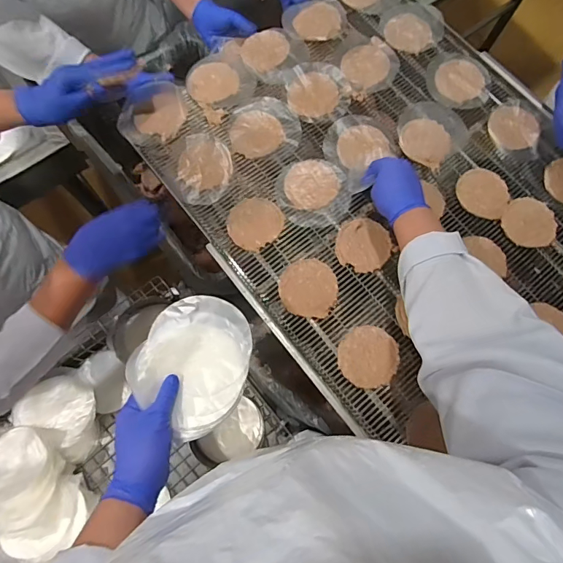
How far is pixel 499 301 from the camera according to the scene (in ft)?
1.379

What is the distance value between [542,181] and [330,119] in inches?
14.86

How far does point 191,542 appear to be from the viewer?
0.709 ft

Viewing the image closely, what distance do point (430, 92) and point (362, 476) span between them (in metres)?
0.712

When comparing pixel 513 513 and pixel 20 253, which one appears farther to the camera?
pixel 20 253

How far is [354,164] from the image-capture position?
2.231 ft

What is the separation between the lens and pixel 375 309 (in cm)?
62.3

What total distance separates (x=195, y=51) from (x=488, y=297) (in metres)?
0.901

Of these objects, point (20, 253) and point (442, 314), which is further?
point (20, 253)

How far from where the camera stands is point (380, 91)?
736 millimetres

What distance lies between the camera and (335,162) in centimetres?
69.1

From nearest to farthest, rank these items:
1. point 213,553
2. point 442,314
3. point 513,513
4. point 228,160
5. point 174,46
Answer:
point 513,513 → point 213,553 → point 442,314 → point 228,160 → point 174,46

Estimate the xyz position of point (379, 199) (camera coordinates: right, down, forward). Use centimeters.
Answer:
(14.2, -11.7, 57.9)

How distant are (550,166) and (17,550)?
1.140m

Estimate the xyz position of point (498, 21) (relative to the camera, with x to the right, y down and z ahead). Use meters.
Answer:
(1.075, -1.278, 1.954)

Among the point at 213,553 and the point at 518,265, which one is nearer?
the point at 213,553

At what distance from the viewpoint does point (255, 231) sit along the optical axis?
0.660 m

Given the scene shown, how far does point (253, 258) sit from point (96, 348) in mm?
461

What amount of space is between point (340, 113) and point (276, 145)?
0.128m

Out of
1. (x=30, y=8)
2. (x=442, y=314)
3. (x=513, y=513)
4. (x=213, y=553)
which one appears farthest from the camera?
(x=30, y=8)

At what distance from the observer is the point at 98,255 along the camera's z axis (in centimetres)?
61.3

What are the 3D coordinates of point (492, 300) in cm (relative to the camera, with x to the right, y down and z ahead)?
(22.8, 2.0, 42.5)

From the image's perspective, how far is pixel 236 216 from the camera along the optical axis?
0.665 metres
